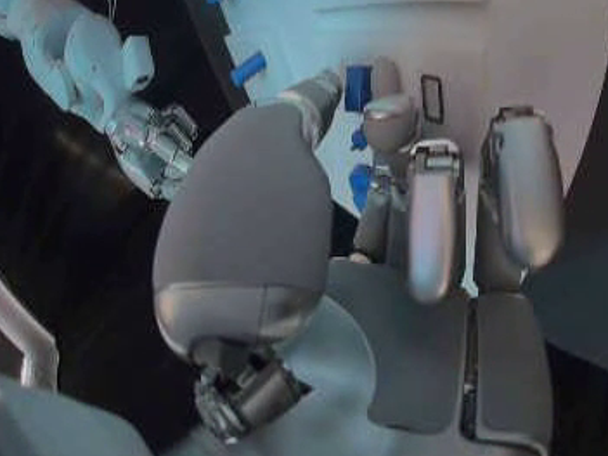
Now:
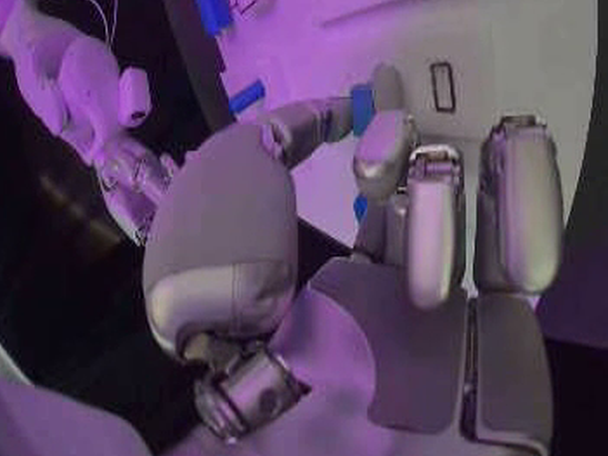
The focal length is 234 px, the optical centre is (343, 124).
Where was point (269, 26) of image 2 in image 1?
[268, 1]
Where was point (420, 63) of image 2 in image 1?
[414, 68]
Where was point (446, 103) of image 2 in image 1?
[434, 113]
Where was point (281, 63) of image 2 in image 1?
[280, 38]
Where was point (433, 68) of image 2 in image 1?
[424, 79]
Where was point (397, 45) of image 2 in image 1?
[391, 47]
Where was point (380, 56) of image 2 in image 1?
[374, 53]
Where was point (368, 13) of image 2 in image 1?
[362, 8]
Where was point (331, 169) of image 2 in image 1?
[330, 140]
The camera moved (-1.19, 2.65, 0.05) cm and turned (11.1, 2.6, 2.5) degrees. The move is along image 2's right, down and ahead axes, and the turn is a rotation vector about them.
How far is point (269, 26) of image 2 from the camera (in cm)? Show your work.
Same point in image 1: (268, 1)
Lens distortion: too large to triangulate
Depth ≈ 20.9 cm
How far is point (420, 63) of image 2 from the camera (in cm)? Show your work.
Same point in image 1: (414, 68)
Lens distortion: too large to triangulate
Depth ≈ 12.7 cm
